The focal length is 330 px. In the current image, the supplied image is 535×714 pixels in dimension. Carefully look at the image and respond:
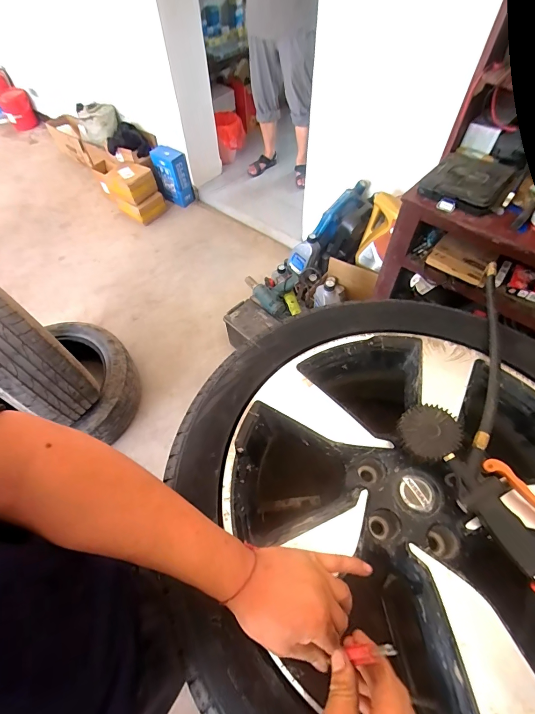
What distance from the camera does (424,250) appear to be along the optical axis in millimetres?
1119

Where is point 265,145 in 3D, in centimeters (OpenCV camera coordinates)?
(-1.8, -143.1, 230.9)

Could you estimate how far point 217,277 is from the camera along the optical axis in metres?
1.843

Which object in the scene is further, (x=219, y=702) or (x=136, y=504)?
(x=219, y=702)

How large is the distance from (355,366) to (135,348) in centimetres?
130.5

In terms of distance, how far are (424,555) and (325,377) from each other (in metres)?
0.275

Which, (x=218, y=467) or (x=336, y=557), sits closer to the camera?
(x=336, y=557)

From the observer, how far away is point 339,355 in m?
0.554

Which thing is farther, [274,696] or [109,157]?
[109,157]

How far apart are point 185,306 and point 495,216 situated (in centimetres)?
138.1

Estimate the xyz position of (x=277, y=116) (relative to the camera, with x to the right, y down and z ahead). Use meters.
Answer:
(0.059, -1.570, 2.237)

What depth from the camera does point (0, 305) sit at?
0.900 metres

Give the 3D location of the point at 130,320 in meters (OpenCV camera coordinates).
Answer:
(-0.738, -0.197, 1.763)

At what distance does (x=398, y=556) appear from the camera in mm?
409

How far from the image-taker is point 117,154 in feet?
7.036

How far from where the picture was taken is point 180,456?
45.5cm

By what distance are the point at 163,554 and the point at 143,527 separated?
3.4 centimetres

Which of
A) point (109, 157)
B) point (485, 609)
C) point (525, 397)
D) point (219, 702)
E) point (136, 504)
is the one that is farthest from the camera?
point (109, 157)

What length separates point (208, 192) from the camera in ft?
7.913

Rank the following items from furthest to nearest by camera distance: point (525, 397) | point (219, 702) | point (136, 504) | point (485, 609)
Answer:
point (525, 397), point (485, 609), point (219, 702), point (136, 504)

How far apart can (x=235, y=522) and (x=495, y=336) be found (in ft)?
1.513

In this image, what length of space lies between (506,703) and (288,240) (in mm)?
2135

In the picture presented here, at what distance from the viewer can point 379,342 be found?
562 mm
